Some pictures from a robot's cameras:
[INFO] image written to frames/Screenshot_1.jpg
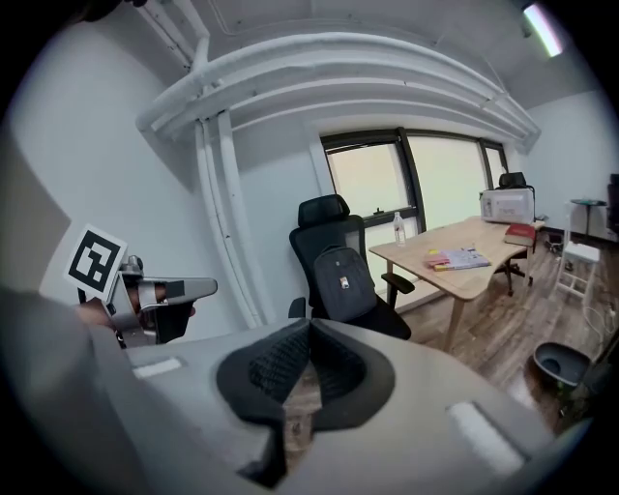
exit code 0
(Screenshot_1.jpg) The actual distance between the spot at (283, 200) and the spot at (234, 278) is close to 0.665 m.
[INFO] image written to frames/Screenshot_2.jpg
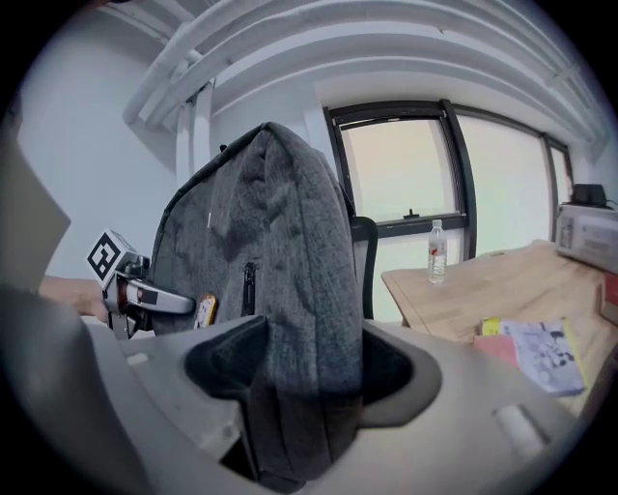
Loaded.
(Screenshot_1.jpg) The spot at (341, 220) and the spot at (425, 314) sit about 1.235 m from each other.
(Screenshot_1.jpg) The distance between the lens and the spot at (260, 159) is 0.987 m.
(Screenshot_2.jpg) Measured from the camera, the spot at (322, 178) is 0.098 m away.
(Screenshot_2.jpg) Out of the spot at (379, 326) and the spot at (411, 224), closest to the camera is the spot at (379, 326).
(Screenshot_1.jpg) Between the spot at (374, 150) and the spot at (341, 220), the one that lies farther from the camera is the spot at (374, 150).
